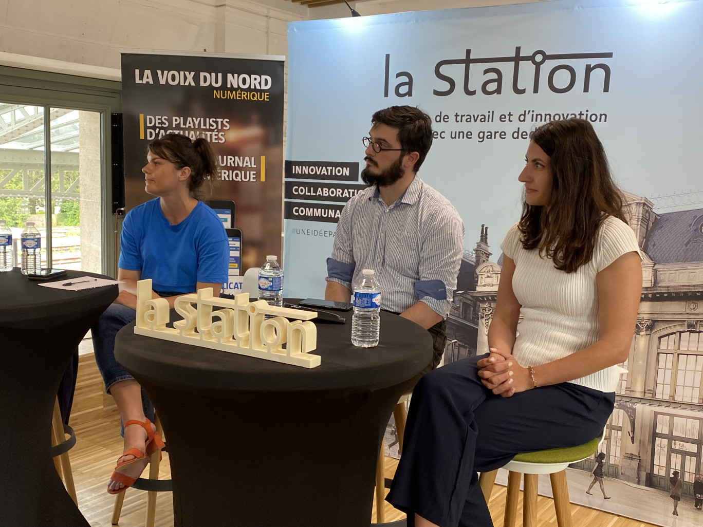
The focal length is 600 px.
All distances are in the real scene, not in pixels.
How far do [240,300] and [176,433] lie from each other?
1.12 ft

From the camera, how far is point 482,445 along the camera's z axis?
1.56 metres

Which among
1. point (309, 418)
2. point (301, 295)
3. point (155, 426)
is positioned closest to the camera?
point (309, 418)

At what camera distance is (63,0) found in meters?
4.00

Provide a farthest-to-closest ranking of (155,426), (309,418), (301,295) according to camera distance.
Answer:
1. (301,295)
2. (155,426)
3. (309,418)

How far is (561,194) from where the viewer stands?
5.82ft

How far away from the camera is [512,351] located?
1.90 metres

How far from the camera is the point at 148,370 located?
1266mm

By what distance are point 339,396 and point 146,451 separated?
1232mm

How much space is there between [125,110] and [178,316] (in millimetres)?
2238

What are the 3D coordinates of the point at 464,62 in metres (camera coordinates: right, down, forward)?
(0.54, -0.96, 2.86)

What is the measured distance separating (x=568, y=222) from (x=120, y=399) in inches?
67.5

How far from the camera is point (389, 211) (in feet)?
7.89

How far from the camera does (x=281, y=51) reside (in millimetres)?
5629

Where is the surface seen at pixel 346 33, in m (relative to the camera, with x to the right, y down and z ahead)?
(-0.03, -1.20, 3.14)

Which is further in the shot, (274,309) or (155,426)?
(155,426)

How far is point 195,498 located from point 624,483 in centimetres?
209

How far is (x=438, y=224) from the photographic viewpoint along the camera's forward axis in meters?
2.30

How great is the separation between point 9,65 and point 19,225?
111 cm

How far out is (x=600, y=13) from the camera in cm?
256

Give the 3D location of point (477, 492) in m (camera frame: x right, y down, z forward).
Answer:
(0.33, 0.60, 1.58)

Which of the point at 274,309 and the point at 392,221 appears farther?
the point at 392,221

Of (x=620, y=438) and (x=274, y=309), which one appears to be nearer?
(x=274, y=309)
